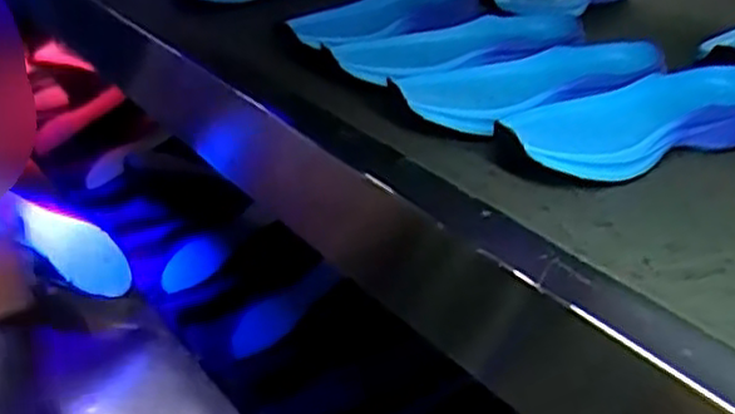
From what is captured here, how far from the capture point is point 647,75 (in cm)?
61.9

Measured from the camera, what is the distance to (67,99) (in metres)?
1.86

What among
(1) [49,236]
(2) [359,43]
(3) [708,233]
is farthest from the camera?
(1) [49,236]

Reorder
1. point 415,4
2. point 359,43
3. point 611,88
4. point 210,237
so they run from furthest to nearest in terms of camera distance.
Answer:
1. point 210,237
2. point 415,4
3. point 359,43
4. point 611,88

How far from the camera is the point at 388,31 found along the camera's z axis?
2.453 feet

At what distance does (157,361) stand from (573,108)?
2.188ft

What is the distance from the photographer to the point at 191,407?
0.94m

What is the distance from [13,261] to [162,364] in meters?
0.22

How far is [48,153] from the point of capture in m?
1.65

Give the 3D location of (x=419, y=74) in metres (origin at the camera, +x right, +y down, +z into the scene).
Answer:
(0.045, -0.113, 0.660)

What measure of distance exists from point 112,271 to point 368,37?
50.1cm

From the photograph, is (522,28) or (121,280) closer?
(522,28)

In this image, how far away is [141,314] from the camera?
1.06 m

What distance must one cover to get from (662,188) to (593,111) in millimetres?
102

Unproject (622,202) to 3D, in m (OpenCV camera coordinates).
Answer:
(0.172, -0.003, 0.513)

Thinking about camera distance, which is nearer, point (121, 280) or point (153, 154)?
point (121, 280)

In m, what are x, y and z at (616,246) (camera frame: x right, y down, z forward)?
(0.151, 0.024, 0.461)

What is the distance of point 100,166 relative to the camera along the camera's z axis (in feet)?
4.94

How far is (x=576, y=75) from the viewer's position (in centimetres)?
62.7

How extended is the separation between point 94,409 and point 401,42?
58.0 centimetres

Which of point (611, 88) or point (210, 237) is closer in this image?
point (611, 88)

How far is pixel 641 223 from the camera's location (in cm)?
48.5

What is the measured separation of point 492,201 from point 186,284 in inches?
30.20
